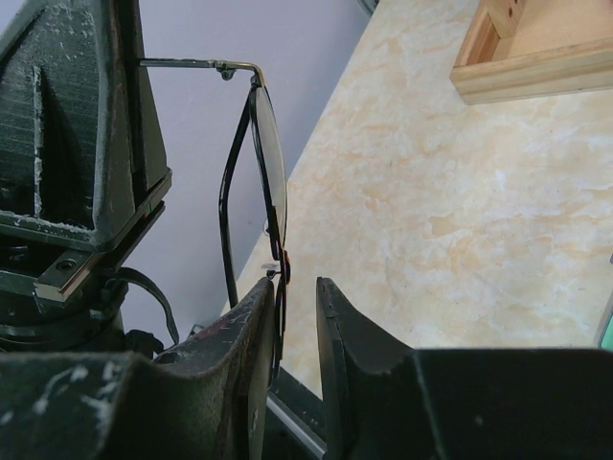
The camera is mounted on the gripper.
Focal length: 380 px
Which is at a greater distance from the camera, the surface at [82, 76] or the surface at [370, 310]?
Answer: the surface at [370, 310]
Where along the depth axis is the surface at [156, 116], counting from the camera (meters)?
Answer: roughly 0.144m
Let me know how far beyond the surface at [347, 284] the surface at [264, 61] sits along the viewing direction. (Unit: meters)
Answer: roughly 0.172m
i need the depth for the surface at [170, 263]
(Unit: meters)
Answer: roughly 0.631m
